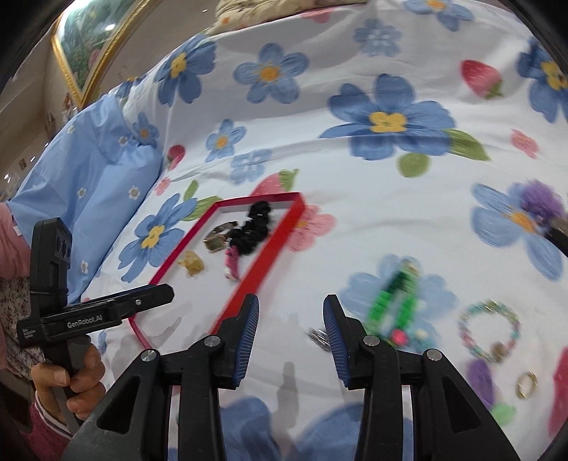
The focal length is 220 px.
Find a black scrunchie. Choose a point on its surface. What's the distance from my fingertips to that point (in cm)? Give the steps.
Where the fingertips would meet: pixel (290, 303), depth ≈ 12.9 cm
Black scrunchie: pixel (245, 239), depth ≈ 29.7 cm
Forward = object depth - fingertip depth = 29.7 - 12.9 = 16.8 cm
Right of the fingertips ≈ -6.0 cm
Down from the fingertips ≈ -4.3 cm
Total distance = √(forward² + right² + down²) = √(16.8² + (-6.0)² + (-4.3)²) = 18.4 cm
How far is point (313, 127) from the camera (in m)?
0.440
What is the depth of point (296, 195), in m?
0.305
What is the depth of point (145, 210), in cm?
60.1
